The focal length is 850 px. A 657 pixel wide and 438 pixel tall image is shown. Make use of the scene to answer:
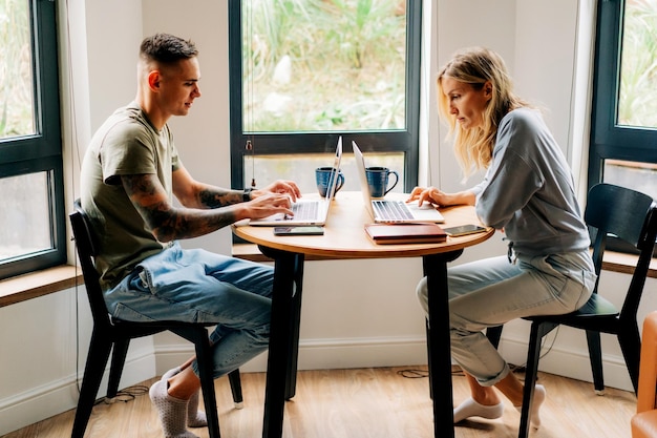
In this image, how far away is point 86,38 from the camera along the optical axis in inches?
114

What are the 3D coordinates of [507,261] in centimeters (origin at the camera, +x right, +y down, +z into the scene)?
(59, 14, 278)

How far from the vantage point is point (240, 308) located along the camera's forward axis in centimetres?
253

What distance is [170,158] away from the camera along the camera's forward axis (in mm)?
2766

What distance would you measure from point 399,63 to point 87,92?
1.24 meters

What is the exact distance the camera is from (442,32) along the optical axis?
3.23 meters

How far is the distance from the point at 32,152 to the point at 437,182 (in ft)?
4.93

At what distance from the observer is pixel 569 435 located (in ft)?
9.28

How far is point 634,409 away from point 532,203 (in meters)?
1.00

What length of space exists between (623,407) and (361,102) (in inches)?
60.2

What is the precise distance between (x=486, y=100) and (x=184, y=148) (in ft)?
3.82

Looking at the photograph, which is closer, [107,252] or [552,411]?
[107,252]

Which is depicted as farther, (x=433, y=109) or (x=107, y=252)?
(x=433, y=109)

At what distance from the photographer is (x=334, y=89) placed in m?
3.42

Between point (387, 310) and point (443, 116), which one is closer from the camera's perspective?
point (443, 116)

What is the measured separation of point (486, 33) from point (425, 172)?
58cm

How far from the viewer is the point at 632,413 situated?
2.99m

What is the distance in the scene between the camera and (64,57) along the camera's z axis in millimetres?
2979

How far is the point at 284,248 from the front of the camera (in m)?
2.37

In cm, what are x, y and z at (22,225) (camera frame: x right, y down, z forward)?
(-107, 2, 297)

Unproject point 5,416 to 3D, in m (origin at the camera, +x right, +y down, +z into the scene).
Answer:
(-1.06, 0.65, 2.80)
